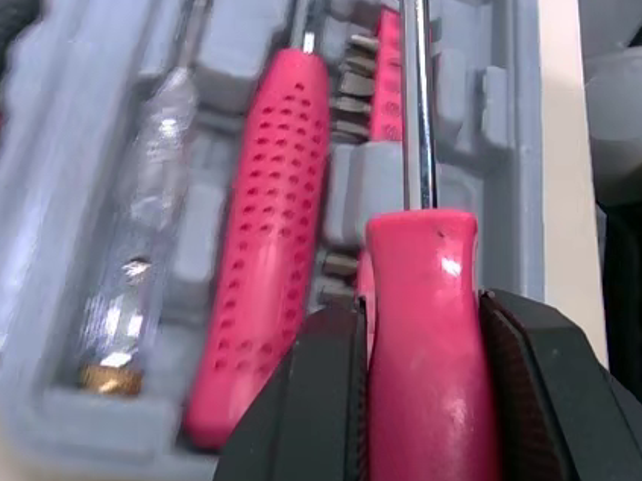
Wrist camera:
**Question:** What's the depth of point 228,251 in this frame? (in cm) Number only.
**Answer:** 13.9

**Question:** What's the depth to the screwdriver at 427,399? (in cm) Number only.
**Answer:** 7.8

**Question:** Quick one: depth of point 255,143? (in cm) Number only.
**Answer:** 14.9

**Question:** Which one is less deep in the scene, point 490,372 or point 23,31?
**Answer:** point 490,372

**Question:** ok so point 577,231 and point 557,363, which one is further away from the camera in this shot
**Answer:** point 577,231

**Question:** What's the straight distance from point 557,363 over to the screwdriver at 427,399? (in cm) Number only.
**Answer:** 1.8

